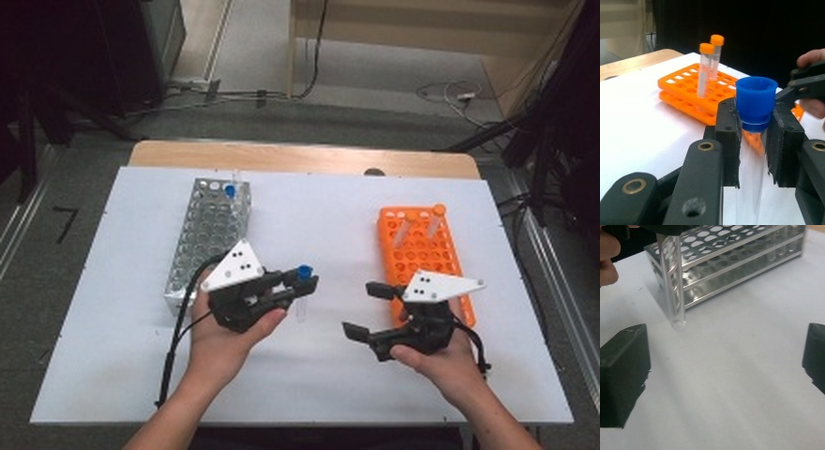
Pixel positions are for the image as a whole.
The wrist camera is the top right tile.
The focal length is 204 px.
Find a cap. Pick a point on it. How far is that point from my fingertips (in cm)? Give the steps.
Where the fingertips would meet: at (747, 116), depth ≈ 11.2 cm
Cap: at (757, 106), depth ≈ 9.3 cm
Forward = object depth − fingertip depth = 9.3 − 11.2 = -1.9 cm
Right of the fingertips ≈ 0.3 cm
Down from the fingertips ≈ -0.5 cm
Distance = √(forward² + right² + down²) = √((-1.9)² + 0.3² + (-0.5)²) = 2.0 cm
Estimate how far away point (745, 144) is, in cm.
10.2
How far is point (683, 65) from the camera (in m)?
0.530
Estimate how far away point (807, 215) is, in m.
0.071
